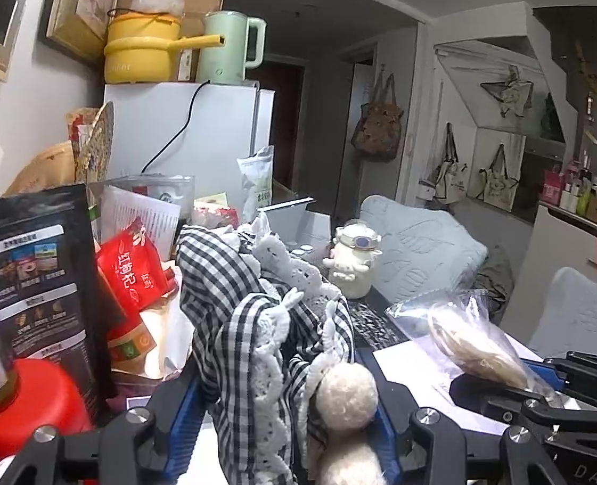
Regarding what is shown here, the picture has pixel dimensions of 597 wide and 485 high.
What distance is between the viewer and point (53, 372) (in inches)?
7.05

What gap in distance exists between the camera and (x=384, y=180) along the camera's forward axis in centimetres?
227.2

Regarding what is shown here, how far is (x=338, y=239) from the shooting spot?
693mm

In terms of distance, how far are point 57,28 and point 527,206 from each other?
2986 mm

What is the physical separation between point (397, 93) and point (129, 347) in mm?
2297

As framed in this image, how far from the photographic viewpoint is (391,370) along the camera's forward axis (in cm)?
38.0

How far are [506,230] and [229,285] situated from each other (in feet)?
7.732

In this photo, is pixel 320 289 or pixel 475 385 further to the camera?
pixel 475 385

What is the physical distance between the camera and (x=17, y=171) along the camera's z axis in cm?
43.4

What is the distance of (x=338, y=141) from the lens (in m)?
3.241

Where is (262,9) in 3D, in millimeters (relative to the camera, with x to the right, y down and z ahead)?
(-241, -1780, 2019)

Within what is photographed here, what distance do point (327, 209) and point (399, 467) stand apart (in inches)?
135.09

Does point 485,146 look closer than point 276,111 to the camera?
Yes

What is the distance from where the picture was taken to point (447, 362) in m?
0.144

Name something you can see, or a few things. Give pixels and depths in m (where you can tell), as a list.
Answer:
- black printed pouch (36, 280): 0.212 m
- crinkled clear bag (467, 339)
- gingham plush toy (276, 371): 0.077 m
- glossy red canister (31, 413): 0.138 m

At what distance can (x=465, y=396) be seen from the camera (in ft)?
0.449

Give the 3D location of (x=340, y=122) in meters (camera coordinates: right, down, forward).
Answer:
(0.435, -1.235, 3.196)

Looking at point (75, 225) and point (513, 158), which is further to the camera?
point (513, 158)
